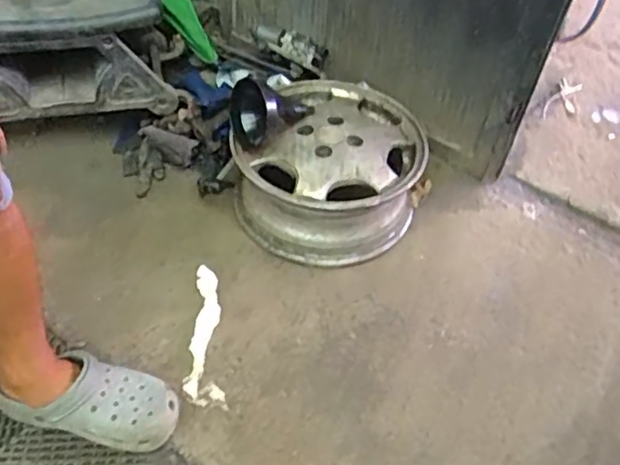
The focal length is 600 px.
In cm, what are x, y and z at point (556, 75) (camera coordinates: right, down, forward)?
(62.5, -39.8, 151.8)

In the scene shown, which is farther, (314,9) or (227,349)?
(314,9)

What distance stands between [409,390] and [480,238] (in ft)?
1.327

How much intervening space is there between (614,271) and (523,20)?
538 millimetres

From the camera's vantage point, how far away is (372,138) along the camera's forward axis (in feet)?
3.902

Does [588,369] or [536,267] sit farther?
[536,267]

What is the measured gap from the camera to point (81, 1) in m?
1.164

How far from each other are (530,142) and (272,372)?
0.856 meters

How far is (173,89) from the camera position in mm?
1306

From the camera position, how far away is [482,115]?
1.276 m

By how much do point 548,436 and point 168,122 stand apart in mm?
988

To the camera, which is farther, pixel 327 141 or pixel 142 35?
pixel 142 35

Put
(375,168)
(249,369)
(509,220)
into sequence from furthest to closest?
(509,220), (375,168), (249,369)

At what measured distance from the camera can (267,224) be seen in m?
1.174

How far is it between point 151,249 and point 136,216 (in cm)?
10.4

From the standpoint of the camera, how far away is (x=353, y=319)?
43.71 inches

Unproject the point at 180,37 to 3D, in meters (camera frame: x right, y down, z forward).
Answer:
(-0.320, -0.478, 1.475)

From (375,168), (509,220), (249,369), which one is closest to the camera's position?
(249,369)

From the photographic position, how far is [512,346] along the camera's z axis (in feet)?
3.645

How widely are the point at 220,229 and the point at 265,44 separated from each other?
47.9 centimetres

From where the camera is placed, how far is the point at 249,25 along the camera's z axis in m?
1.518

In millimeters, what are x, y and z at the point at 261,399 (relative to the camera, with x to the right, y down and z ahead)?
(-80, 276, 994)

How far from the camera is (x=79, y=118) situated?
54.41 inches
